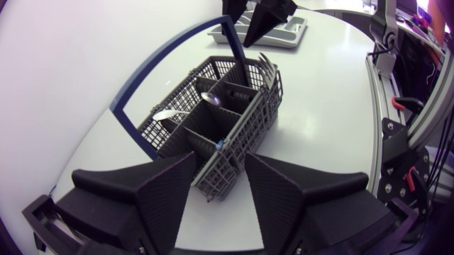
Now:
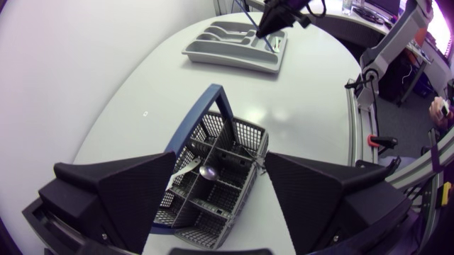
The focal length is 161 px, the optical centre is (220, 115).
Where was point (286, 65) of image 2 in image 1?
[305, 43]
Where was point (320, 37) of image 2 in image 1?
[340, 25]
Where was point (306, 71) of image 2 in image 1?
[325, 47]
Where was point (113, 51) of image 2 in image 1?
[144, 33]
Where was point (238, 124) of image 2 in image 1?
[251, 66]
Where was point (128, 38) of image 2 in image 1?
[159, 24]
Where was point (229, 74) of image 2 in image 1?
[250, 50]
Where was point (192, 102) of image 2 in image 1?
hidden
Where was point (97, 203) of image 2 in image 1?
on the gripper
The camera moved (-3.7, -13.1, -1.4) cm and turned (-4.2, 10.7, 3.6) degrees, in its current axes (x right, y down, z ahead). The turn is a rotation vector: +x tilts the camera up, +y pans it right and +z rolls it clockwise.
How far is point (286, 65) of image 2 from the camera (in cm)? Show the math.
Same point in image 1: (305, 43)
Lens distortion: too large to triangulate
Estimated depth ≈ 50.5 cm
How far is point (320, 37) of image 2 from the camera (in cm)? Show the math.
Same point in image 1: (340, 25)
Lens distortion: too large to triangulate
Estimated depth ≈ 58.1 cm
